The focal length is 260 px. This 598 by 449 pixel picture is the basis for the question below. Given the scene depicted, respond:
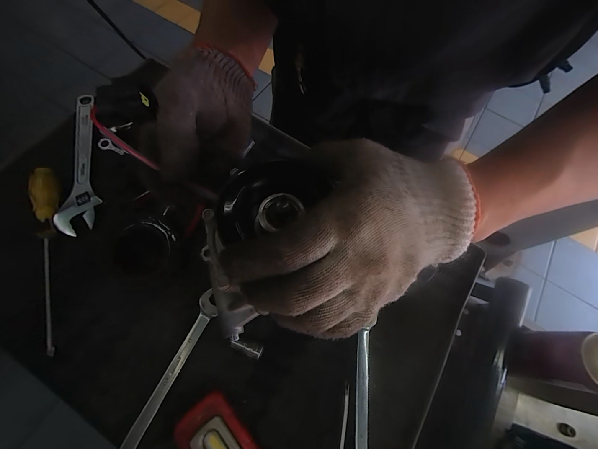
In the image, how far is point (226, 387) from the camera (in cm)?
30.7

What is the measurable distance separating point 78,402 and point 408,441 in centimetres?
37.1

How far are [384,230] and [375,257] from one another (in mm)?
16

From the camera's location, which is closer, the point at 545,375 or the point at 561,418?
the point at 545,375

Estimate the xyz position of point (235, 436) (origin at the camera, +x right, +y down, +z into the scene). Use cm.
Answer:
(-6.5, 21.9, 26.9)

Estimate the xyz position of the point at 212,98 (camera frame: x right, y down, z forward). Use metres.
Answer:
(-0.075, -0.109, 0.225)

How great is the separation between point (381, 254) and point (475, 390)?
358 millimetres

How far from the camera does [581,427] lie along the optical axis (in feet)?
1.30

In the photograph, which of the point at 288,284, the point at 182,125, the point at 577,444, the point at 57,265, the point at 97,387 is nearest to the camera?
the point at 288,284

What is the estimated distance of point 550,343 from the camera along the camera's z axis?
328mm

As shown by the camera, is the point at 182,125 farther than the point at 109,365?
No

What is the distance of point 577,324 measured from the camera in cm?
127.8

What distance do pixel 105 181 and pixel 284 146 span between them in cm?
27.6

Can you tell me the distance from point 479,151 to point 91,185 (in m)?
0.65

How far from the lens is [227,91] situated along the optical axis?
236mm

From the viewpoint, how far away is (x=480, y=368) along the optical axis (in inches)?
14.45

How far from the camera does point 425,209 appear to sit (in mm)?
161

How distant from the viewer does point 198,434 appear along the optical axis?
0.864ft

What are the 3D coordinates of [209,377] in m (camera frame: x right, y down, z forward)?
(-0.107, 0.183, 0.312)

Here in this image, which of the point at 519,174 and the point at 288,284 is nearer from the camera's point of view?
the point at 288,284

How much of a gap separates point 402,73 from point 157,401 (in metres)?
0.43

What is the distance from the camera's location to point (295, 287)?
0.14 meters

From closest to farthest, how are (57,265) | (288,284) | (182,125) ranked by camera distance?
(288,284)
(182,125)
(57,265)
